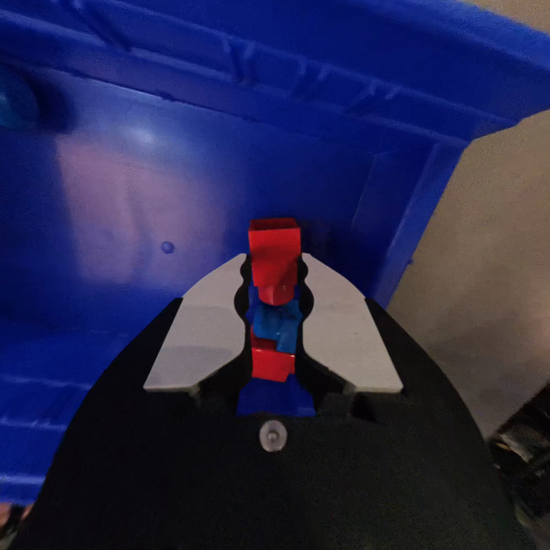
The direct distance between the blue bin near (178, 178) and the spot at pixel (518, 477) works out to 1983 mm.
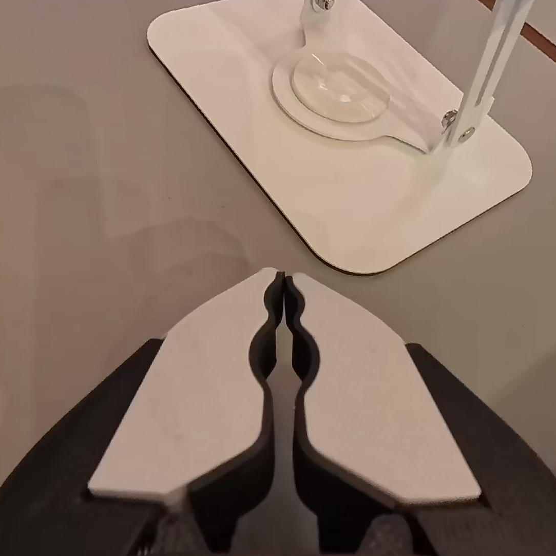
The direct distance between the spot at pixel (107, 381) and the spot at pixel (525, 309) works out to 207 mm.
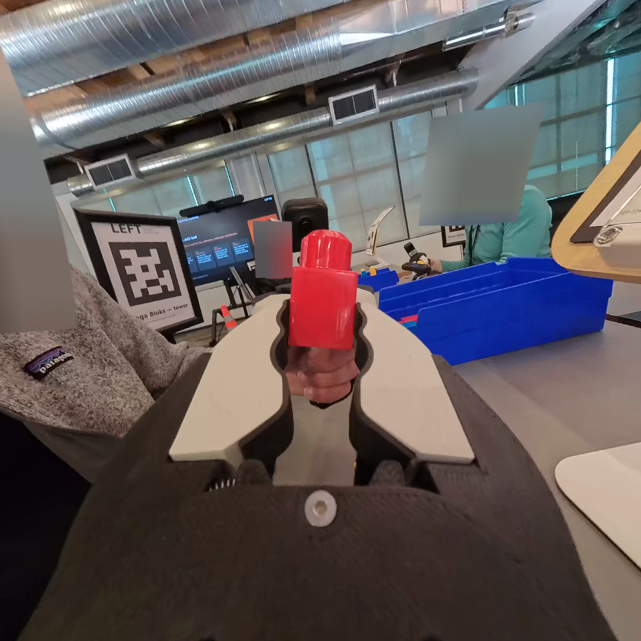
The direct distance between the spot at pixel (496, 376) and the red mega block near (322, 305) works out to 331 mm.
